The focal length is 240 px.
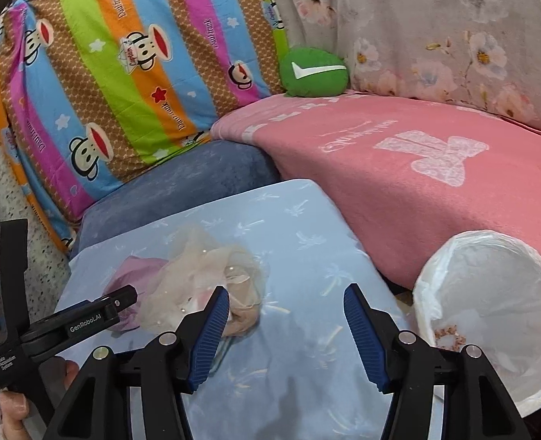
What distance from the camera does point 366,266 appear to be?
11.46 inches

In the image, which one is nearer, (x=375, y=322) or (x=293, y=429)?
(x=375, y=322)

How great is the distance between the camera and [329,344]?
22.0cm

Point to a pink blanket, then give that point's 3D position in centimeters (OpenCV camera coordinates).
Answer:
[460, 189], at (30.0, -5.4, 29.6)

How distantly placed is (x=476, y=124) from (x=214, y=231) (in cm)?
77.1

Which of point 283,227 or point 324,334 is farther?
point 283,227

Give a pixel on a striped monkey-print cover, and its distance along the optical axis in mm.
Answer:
(128, 87), 711 mm

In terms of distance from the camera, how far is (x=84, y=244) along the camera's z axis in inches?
22.63

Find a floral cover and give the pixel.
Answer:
(460, 40)

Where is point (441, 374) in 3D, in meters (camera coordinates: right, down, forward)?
(0.058, 0.053, 0.055)

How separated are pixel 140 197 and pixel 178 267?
557 millimetres

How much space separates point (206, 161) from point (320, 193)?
510mm

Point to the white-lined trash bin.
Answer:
(495, 322)

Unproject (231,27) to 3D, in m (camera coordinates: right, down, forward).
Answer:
(-0.191, -0.871, 0.828)

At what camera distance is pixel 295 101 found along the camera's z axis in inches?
40.05

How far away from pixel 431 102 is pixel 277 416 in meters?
1.040

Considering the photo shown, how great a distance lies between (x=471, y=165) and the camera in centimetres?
33.8

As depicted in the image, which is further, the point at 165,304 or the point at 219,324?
the point at 165,304

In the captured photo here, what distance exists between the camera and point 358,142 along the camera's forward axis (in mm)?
496

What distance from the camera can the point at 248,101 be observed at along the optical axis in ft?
3.500

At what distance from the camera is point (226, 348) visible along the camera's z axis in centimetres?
24.4

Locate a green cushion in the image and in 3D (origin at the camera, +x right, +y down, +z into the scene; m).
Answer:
[314, 72], at (0.201, -0.726, 1.018)
